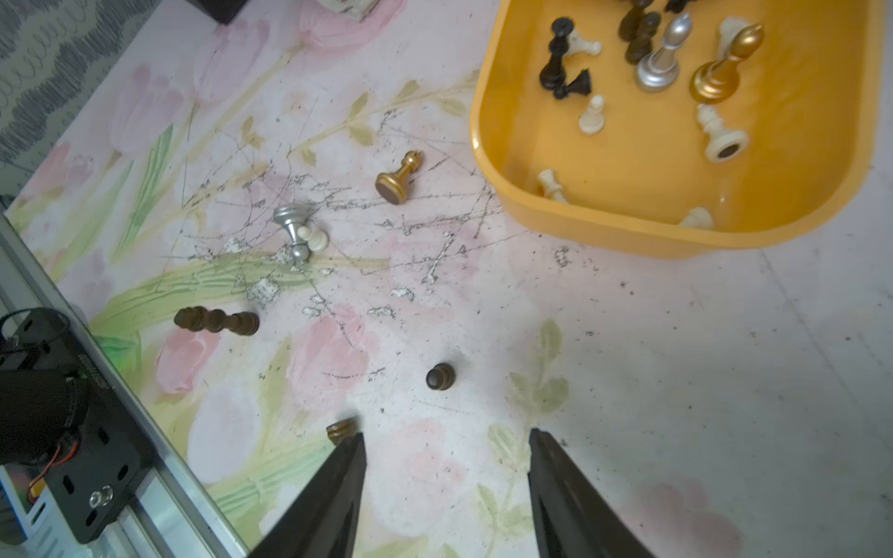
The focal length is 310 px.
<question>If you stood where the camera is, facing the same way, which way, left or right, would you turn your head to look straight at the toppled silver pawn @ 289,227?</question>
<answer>Left</answer>
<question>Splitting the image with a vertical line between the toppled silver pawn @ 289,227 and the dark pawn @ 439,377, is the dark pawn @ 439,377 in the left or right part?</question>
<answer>Right</answer>
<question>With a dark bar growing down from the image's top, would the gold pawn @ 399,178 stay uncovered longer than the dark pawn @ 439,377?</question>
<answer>No</answer>
